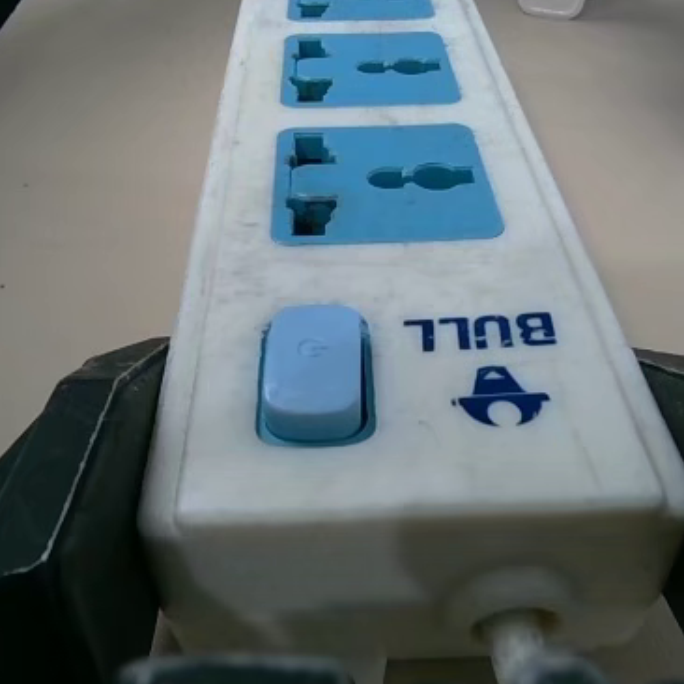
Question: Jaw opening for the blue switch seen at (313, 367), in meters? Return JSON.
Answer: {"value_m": 0.010}

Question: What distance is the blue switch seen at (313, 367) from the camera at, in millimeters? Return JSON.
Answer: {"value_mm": 75}

